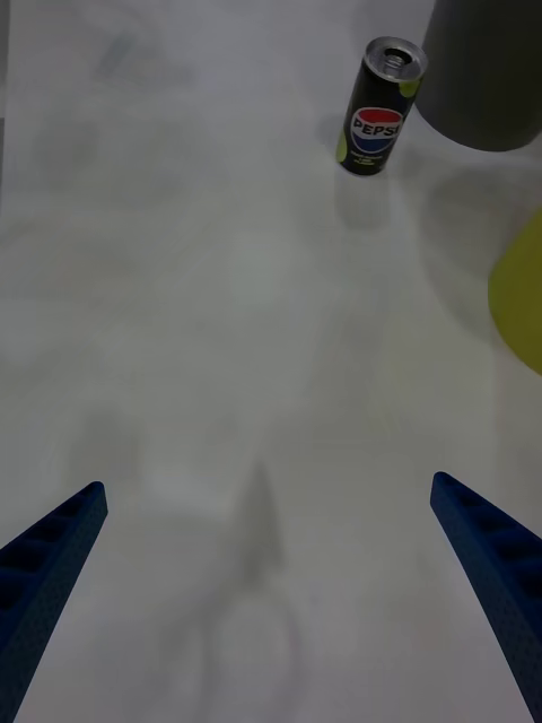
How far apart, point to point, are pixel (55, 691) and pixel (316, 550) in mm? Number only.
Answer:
176
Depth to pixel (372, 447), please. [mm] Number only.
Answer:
337
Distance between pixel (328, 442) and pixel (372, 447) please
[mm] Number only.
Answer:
35
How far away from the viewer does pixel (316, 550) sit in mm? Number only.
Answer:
306
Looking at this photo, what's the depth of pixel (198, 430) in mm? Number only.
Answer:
323
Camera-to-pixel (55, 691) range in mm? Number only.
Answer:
255
